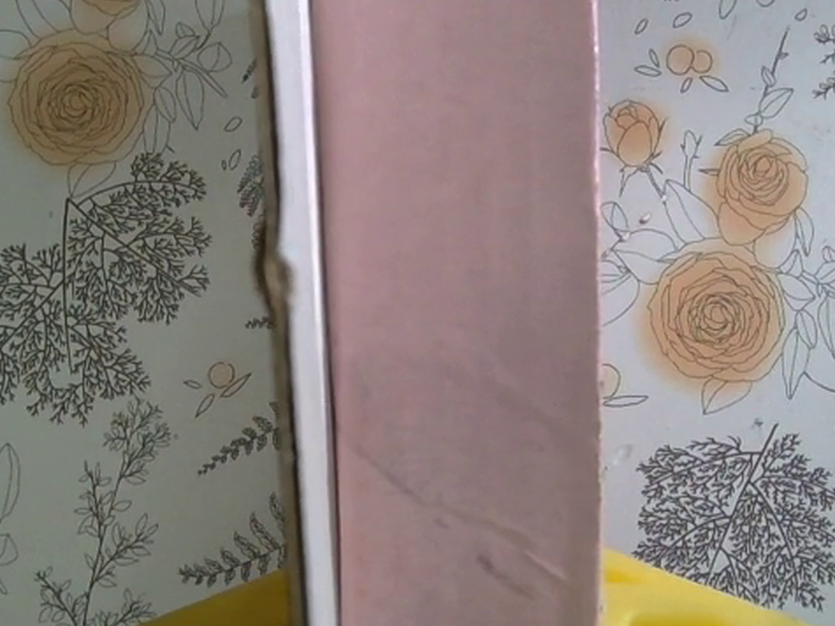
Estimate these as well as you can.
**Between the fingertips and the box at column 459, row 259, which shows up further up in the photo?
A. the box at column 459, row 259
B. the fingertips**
A. the box at column 459, row 259

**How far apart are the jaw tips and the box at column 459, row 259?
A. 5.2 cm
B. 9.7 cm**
A. 5.2 cm

